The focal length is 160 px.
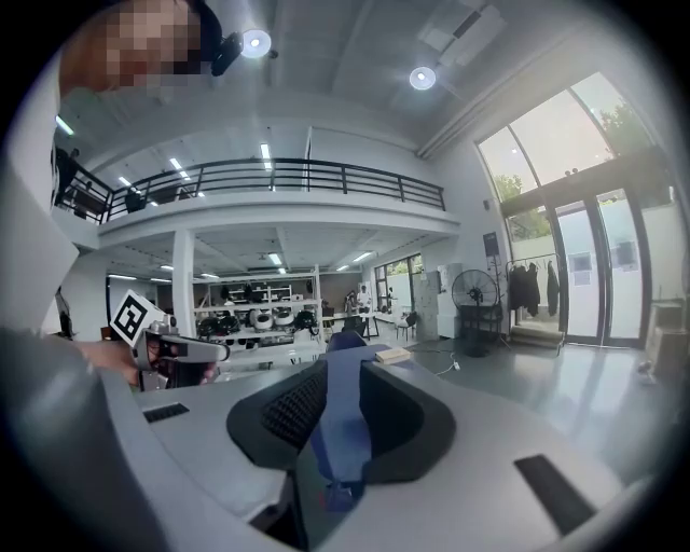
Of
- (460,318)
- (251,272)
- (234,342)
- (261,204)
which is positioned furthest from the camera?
(251,272)

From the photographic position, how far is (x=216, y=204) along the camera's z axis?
1.837 meters

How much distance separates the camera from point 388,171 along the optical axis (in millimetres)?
3304

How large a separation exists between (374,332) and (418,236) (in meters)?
3.387

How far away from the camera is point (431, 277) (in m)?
3.848

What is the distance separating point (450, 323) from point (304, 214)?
370.7cm

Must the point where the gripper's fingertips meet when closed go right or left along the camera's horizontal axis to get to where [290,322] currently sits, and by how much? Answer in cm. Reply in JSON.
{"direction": "left", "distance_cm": 82.0}

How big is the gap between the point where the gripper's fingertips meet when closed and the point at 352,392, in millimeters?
885

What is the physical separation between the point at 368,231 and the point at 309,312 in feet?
7.216

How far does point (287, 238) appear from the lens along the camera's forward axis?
365.1 centimetres

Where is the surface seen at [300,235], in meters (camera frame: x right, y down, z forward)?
(-1.014, -1.005, 3.568)

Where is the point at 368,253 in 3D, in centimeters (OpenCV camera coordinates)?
(69.0, -75.1, 468.8)

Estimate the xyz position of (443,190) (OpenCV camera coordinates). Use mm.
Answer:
(2640, -2383, 3617)

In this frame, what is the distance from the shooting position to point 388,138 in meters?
3.337

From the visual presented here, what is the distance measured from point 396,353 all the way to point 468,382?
4.756 ft

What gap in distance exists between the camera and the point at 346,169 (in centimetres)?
290.1

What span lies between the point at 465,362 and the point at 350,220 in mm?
2923

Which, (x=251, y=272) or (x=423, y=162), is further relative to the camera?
(x=251, y=272)

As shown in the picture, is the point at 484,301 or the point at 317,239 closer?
the point at 484,301

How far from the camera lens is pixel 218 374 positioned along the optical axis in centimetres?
222.4

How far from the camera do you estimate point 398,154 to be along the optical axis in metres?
3.513

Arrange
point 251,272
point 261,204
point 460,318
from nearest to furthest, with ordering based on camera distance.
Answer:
point 261,204 → point 460,318 → point 251,272

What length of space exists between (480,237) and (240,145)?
620.5cm

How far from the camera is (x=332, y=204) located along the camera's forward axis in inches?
94.58

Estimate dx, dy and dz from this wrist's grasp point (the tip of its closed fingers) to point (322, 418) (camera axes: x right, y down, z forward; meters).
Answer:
(-0.089, 0.567, 0.481)

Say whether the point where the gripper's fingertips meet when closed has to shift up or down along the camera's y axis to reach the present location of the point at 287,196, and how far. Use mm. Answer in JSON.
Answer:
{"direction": "up", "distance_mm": 1272}
